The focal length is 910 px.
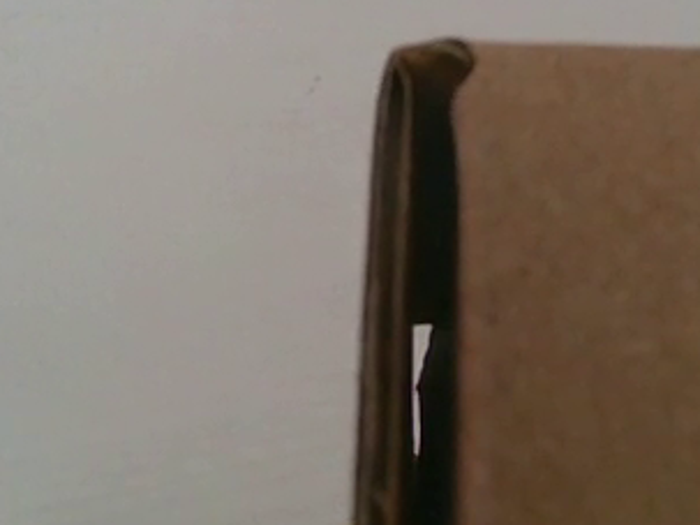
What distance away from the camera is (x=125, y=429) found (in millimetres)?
214

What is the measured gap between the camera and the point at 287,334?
0.229 meters

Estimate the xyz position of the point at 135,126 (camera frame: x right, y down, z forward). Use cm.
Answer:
(-5.6, -3.6, 24.0)

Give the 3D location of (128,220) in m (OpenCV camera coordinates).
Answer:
(-0.055, -0.011, 0.231)

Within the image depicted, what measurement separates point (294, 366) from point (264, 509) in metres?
0.035

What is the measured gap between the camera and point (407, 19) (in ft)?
0.880

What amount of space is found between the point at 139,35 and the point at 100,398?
0.099 metres

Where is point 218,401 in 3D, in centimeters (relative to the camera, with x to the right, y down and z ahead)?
(-3.1, 3.3, 22.0)

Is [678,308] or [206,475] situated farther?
[206,475]

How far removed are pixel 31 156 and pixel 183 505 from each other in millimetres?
94

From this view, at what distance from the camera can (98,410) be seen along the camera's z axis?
215 millimetres

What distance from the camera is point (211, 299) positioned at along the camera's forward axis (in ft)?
0.749

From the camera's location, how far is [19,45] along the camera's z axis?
0.793 feet

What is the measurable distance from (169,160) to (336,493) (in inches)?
3.72

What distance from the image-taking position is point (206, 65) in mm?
250

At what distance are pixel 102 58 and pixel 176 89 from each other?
21 mm

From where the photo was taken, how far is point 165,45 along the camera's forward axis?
0.821ft

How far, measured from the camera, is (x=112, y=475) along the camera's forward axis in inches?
8.28

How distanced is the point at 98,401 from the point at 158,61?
9.3 cm

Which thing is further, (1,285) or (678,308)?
(1,285)
